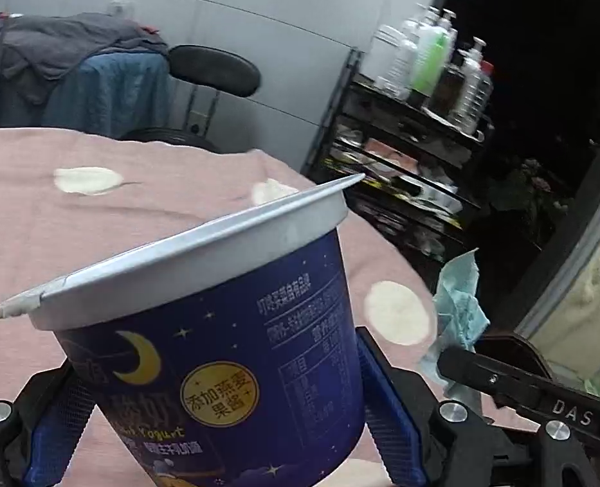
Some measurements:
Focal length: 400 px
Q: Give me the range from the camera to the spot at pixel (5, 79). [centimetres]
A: 60.9
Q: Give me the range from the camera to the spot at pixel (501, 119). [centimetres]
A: 236.6
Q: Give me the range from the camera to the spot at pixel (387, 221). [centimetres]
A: 75.7
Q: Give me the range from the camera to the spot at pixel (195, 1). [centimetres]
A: 114.4
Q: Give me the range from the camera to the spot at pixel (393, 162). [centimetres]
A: 76.0
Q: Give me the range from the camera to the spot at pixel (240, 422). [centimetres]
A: 7.5
